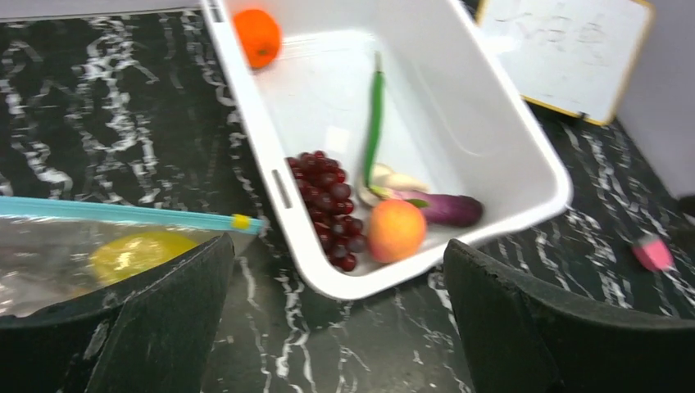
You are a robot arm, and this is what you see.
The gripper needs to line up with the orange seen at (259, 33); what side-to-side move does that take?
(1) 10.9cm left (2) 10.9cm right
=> (1)
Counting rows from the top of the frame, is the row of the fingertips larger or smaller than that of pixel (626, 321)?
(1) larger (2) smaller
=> (2)
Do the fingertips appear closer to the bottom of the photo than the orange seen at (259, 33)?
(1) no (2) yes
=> (2)
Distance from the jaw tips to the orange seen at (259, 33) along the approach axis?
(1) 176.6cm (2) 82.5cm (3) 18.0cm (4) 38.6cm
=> (4)
